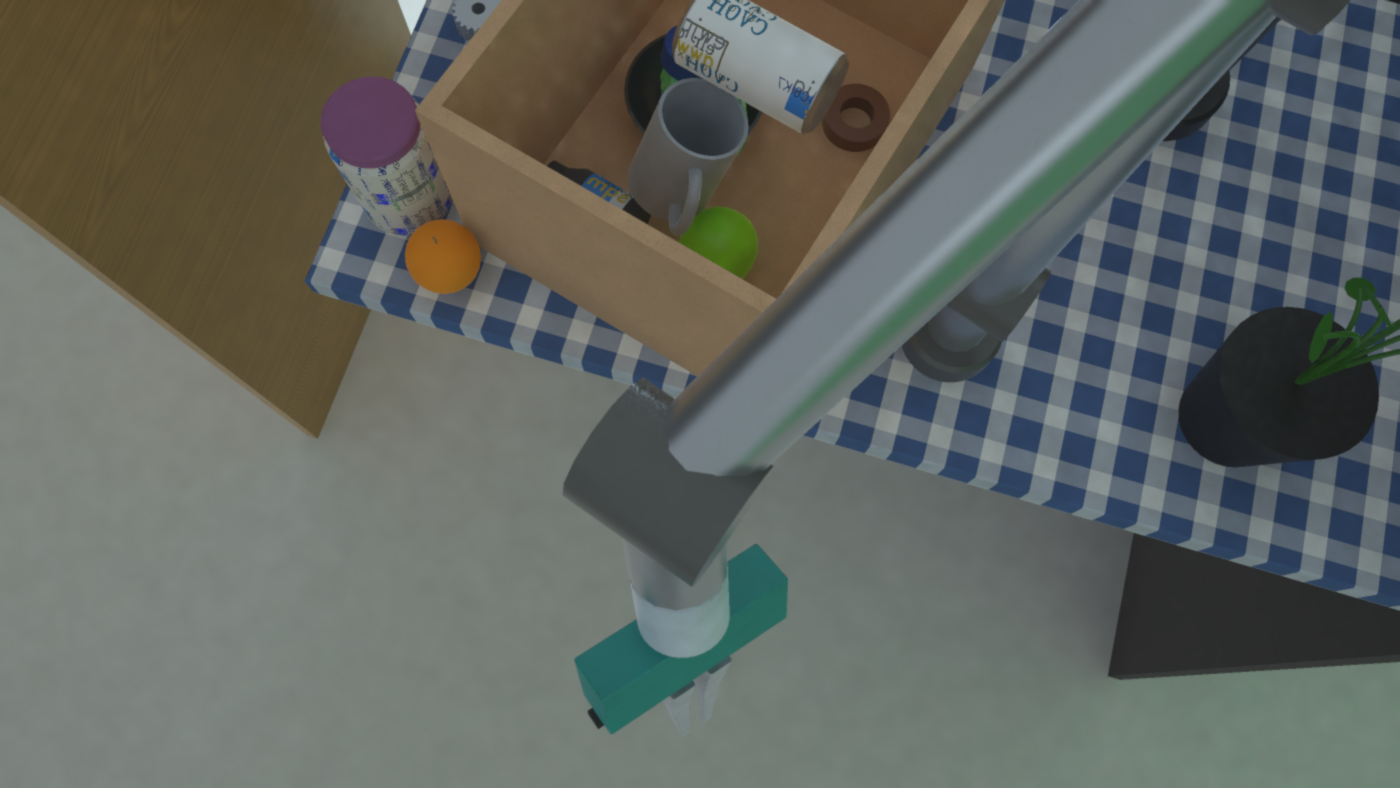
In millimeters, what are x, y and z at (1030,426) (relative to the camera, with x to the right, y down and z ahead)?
(285, 28, 928)

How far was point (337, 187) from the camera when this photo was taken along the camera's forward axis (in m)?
1.584

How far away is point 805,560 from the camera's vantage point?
174.7 cm

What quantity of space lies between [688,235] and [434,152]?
218 millimetres

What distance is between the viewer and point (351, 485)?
5.779ft

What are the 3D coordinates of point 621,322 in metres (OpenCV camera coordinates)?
(-0.067, -0.061, 0.919)

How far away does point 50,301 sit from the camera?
183.7 cm

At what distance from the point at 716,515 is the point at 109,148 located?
906mm

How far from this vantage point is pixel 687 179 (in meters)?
0.839

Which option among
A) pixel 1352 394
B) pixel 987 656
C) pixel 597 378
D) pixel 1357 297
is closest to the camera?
pixel 1357 297

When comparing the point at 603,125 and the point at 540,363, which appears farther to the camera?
the point at 540,363

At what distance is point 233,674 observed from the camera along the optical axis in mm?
1673

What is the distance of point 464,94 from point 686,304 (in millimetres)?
220

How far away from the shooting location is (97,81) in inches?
40.02

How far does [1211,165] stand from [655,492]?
0.791 meters

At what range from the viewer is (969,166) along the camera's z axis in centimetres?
38.7

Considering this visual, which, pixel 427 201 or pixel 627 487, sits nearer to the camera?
pixel 627 487
